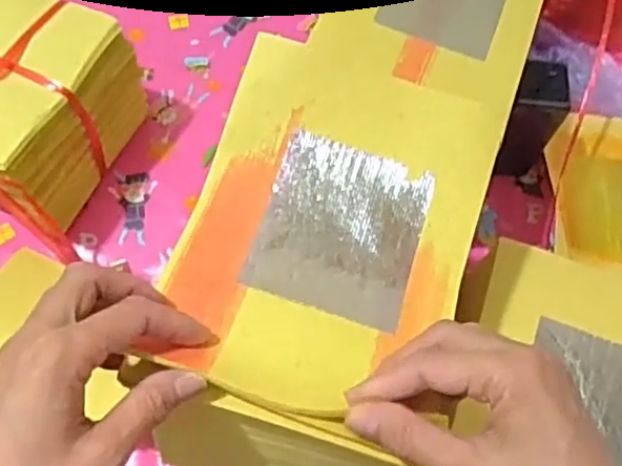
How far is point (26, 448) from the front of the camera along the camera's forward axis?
0.890ft

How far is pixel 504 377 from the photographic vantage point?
11.57 inches

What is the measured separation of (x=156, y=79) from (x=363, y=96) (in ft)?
1.20

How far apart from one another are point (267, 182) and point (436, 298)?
0.398 feet

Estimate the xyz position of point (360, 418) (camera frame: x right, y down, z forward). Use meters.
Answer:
(0.023, 0.085, 0.317)

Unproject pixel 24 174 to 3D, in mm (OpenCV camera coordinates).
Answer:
(-229, -47, 557)

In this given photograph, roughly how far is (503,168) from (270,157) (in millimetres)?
364

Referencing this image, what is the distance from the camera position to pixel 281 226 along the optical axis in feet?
1.34

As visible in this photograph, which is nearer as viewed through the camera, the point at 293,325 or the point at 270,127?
the point at 293,325

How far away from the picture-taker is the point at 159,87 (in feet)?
2.38

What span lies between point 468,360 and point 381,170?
15.4 cm

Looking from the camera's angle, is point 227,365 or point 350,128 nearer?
point 227,365

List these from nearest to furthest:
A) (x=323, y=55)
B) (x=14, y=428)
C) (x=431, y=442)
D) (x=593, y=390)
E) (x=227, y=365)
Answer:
(x=14, y=428) → (x=431, y=442) → (x=227, y=365) → (x=323, y=55) → (x=593, y=390)

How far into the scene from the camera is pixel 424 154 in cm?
42.6

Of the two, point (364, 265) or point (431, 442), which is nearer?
point (431, 442)

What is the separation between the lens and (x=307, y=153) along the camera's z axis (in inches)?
16.61

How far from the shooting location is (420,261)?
1.343 ft

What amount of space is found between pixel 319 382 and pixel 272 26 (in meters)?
0.52

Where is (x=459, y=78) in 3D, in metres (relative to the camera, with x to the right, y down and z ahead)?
(0.112, -0.117, 0.522)

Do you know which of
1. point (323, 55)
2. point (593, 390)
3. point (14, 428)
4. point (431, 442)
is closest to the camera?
point (14, 428)

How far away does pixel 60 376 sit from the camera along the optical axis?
283 millimetres

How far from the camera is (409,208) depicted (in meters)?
0.42

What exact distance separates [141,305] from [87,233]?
0.37m
